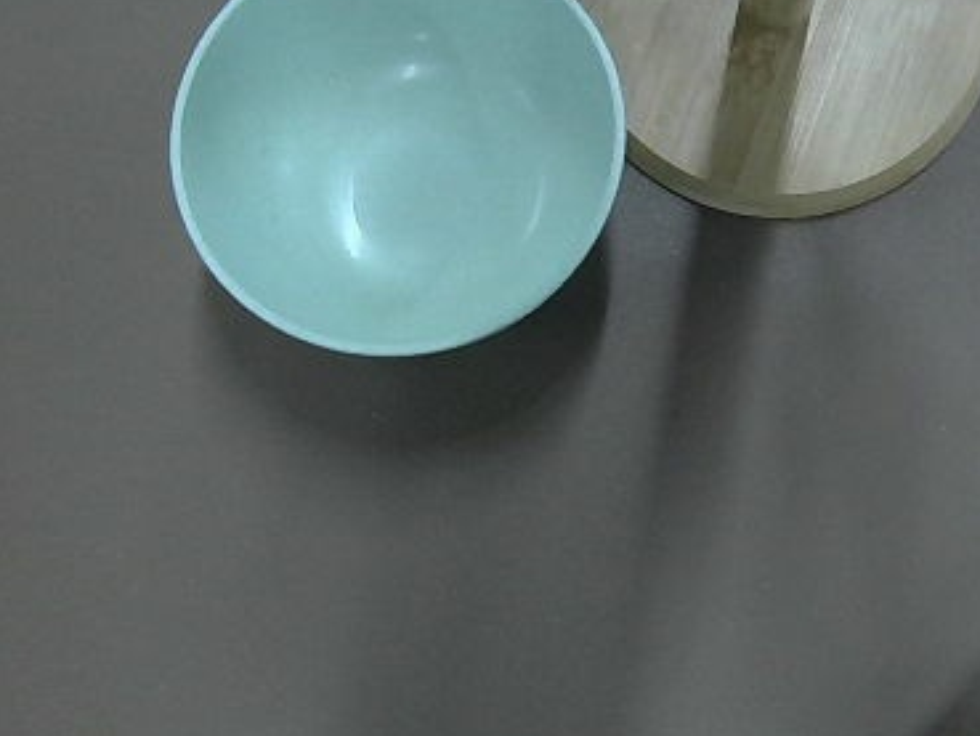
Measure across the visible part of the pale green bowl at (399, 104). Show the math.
Actual span: about 13.4 cm
Edge pixels: (171, 140), (622, 140)
Span in pixels = 622 - 171 = 451 px
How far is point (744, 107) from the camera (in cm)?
41.4
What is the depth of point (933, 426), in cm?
40.4
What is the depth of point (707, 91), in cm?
41.5
